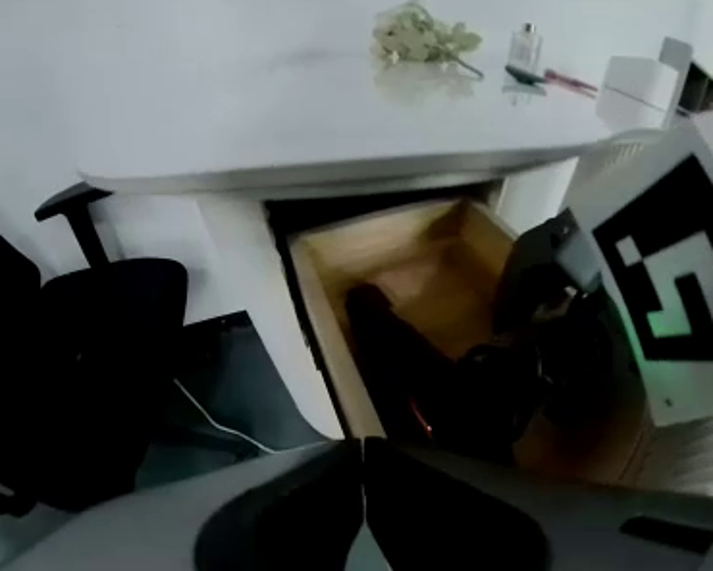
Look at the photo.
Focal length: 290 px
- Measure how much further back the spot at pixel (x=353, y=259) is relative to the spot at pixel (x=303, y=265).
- 0.060 m
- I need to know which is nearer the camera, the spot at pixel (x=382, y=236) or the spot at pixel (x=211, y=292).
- The spot at pixel (x=382, y=236)
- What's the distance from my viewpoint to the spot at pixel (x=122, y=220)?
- 0.481 m
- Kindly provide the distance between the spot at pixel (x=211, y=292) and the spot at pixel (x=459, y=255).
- 0.589 m
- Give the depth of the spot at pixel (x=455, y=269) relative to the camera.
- 0.310 m
